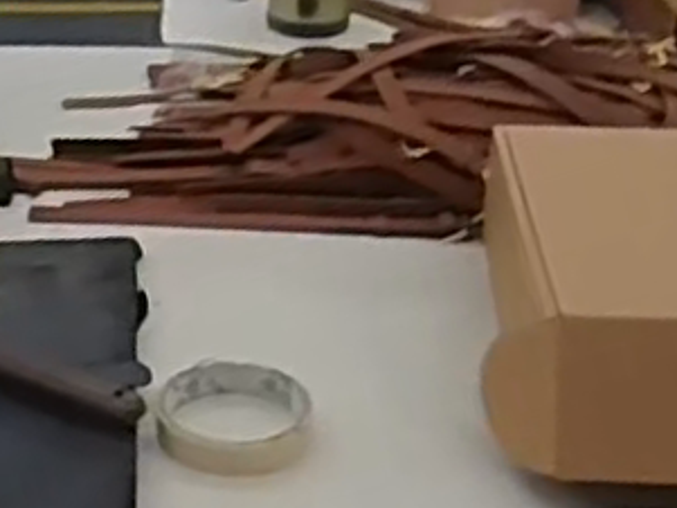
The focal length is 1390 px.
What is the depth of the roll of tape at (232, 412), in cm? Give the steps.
Opposite edges: (154, 420), (313, 420)
Physical size ~ 8.8 cm
Size in the image = 313 - 154 = 159 px
Distance = focal length * physical size / size in the image = 1390 * 8.8 / 159 = 76.9 cm
